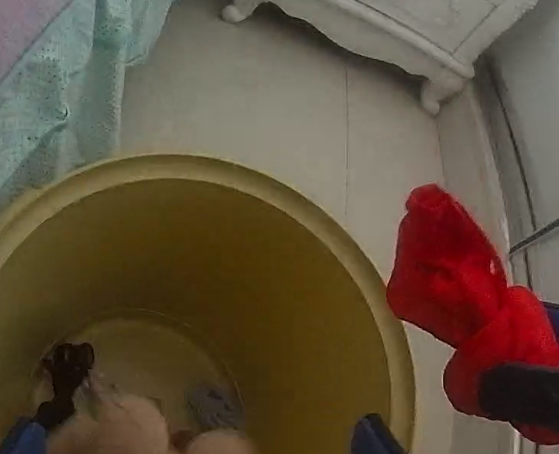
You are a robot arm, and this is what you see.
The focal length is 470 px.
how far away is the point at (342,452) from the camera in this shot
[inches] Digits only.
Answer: 13.3
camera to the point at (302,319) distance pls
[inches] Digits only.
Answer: 14.6
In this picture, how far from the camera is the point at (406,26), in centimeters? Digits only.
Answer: 82.8
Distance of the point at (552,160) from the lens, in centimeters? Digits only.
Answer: 70.1
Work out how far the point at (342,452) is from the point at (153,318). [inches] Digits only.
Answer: 8.7
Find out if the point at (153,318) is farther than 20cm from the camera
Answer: yes
